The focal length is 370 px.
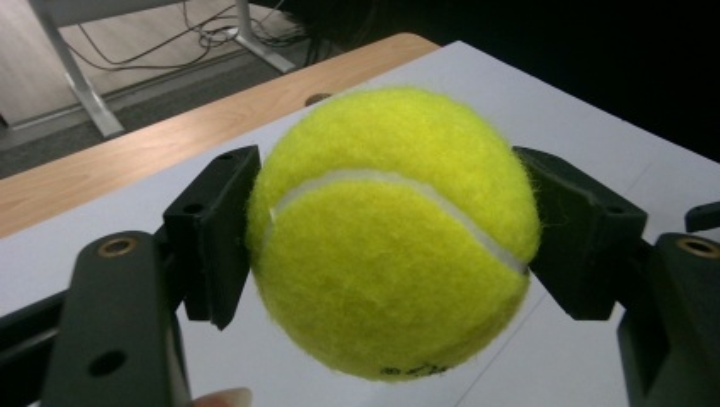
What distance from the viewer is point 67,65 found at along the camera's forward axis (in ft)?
4.623

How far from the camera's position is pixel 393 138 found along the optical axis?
0.075m

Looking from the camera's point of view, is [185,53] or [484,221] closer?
[484,221]

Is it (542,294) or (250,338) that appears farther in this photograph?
(542,294)

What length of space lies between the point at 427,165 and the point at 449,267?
2.1 cm

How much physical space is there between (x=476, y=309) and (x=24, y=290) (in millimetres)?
310

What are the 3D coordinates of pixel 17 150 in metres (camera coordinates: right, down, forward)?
(-1.196, -0.188, 1.279)

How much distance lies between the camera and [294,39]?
1973 mm

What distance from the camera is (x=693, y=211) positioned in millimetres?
290

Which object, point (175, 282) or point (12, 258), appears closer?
point (175, 282)

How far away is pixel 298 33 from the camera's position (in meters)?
2.030

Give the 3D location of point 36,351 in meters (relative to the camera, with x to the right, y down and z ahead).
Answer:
(-0.058, 0.026, 0.065)

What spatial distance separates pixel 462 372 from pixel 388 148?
208mm

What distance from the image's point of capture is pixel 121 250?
7.4cm

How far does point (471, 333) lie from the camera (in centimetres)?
7.9

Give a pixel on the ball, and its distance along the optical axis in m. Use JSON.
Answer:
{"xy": [394, 229], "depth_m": 0.072}

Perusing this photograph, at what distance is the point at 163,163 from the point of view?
0.372 meters

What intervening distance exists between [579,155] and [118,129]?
1478 millimetres
